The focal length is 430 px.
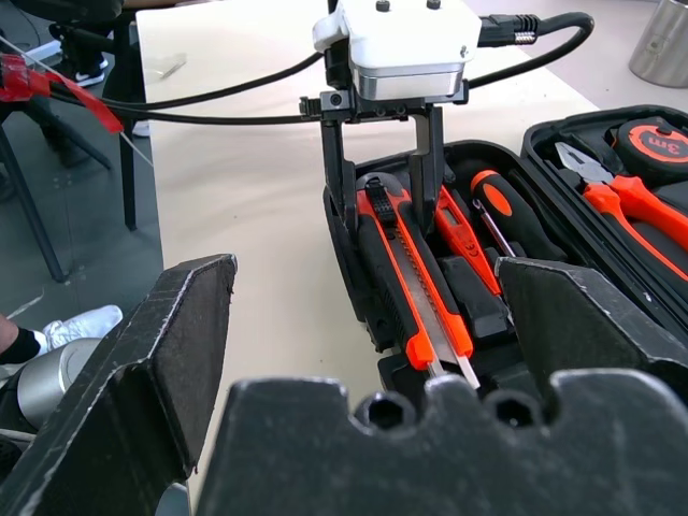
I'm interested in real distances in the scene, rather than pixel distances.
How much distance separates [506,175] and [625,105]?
0.188m

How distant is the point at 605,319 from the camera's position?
6.4 cm

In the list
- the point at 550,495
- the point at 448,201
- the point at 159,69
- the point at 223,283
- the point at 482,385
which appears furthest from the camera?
the point at 159,69

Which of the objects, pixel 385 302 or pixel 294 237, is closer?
pixel 385 302

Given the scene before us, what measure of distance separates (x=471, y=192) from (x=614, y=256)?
0.305 feet

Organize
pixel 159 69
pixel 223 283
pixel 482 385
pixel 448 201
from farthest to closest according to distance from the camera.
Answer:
pixel 159 69
pixel 448 201
pixel 482 385
pixel 223 283

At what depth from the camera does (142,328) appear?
0.207 ft

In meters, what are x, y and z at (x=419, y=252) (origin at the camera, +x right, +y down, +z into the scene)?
(0.042, -0.001, 0.231)

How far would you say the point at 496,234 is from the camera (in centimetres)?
25.7

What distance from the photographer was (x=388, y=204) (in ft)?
0.830

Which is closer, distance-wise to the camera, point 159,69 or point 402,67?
point 402,67

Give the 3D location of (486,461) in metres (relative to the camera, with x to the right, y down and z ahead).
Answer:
(0.015, 0.022, 0.044)

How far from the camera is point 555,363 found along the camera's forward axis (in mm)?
78

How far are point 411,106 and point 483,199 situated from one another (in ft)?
0.341

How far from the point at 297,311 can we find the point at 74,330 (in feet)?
3.062

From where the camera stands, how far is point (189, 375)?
6.9 centimetres

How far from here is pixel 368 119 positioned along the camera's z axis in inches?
8.35

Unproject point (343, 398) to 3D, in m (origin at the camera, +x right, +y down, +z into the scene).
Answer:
(0.000, 0.017, 0.051)

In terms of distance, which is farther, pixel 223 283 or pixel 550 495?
pixel 223 283

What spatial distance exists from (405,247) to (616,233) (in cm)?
12.2

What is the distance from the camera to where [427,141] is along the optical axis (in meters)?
0.228

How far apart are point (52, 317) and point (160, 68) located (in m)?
0.889

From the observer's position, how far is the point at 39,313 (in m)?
1.071
